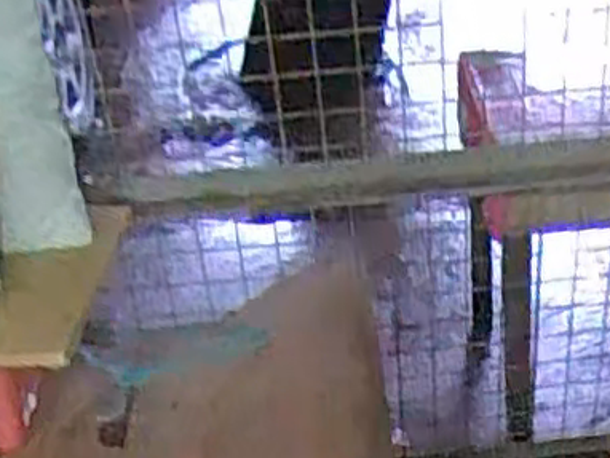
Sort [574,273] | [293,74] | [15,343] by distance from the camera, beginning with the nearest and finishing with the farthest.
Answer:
[15,343]
[293,74]
[574,273]

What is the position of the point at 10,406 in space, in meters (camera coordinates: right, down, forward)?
(-0.363, 0.221, 1.313)

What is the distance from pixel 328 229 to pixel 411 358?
44.7cm

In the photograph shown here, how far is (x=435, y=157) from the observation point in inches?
55.79

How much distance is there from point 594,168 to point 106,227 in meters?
0.684

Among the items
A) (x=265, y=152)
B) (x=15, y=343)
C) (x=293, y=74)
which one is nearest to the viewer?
(x=15, y=343)

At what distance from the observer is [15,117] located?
1206 millimetres

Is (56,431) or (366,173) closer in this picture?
(56,431)

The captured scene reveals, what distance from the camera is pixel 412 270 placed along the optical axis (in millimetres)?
2136

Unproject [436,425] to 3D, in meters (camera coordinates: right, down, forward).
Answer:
(0.231, 0.346, 1.775)

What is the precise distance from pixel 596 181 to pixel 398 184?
289mm

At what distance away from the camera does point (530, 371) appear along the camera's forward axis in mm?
1757

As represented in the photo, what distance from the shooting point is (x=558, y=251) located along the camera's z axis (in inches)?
61.46

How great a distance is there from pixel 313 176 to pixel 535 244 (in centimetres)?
35.1

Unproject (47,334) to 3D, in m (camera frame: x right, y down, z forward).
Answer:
(-0.295, 0.123, 1.222)

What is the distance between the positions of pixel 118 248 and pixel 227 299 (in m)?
0.167

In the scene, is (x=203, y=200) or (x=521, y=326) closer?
(x=203, y=200)

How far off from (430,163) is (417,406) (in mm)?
502

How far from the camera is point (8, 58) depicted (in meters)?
1.204

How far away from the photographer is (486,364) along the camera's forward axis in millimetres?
1724

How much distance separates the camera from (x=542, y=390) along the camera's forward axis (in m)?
1.788

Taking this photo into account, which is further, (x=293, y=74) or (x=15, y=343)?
(x=293, y=74)

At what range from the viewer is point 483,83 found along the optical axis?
1603 mm
